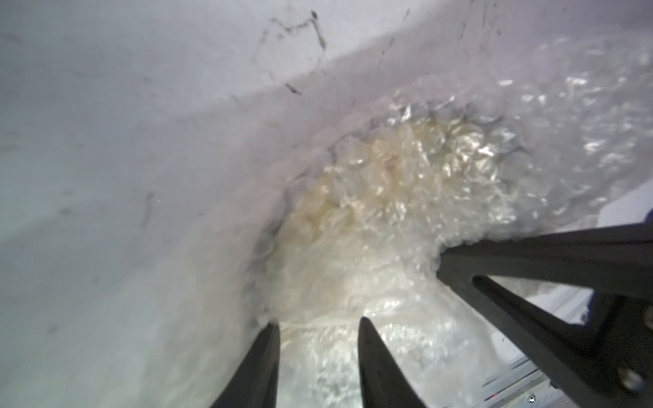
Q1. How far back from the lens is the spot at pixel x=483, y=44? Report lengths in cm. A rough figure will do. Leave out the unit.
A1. 10

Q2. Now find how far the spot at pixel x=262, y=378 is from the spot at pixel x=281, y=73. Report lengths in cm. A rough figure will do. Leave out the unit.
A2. 9

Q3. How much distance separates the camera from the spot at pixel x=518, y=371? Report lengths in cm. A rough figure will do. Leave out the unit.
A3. 22

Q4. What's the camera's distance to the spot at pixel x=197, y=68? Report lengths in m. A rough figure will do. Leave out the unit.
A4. 0.07

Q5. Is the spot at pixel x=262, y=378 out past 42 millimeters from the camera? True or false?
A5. true

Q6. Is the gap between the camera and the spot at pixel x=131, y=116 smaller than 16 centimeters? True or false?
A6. true

